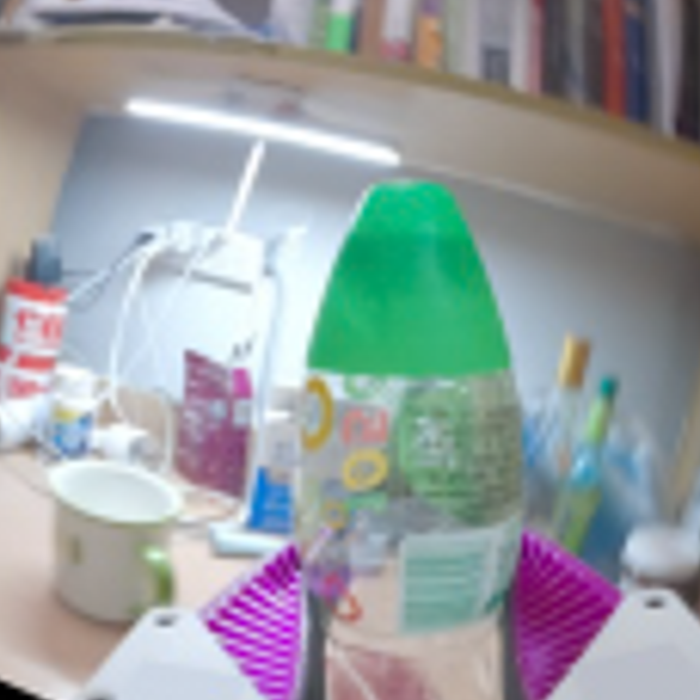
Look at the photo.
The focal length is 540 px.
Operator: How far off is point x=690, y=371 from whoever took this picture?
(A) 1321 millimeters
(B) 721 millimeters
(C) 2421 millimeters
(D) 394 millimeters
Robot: B
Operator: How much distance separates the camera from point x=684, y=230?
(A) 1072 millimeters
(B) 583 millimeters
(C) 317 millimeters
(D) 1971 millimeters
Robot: B
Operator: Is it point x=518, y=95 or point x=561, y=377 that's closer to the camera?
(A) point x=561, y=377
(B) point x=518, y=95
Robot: B
